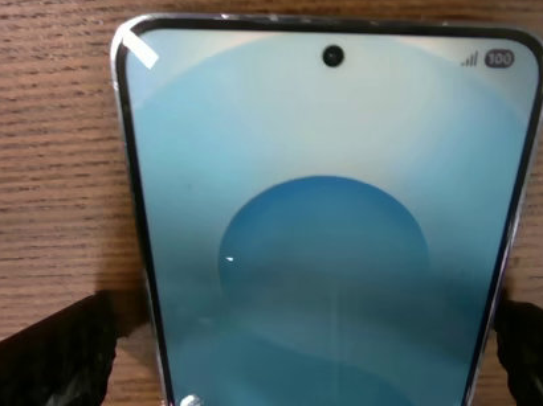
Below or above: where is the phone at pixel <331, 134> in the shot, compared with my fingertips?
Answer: above
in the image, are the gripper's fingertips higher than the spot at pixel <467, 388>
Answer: yep
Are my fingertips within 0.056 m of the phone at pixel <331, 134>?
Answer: yep
